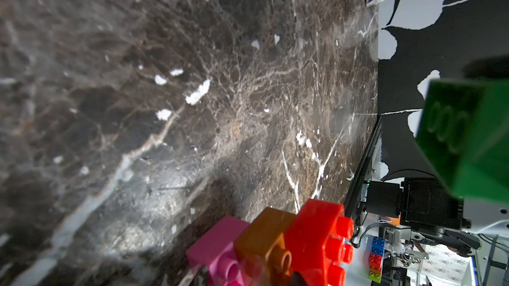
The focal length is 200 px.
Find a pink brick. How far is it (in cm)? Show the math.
Pixel: (211, 252)
Edges: (189, 262), (238, 265)
Apparent size = √((238 - 189)² + (265 - 262)²) = 49 px
True size ≈ 2.4 cm
Depth = focal length · true size / apparent size = 200 · 2.4 / 49 = 9.8 cm
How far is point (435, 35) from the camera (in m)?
0.458
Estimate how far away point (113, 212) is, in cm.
7.5
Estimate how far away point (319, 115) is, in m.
0.225
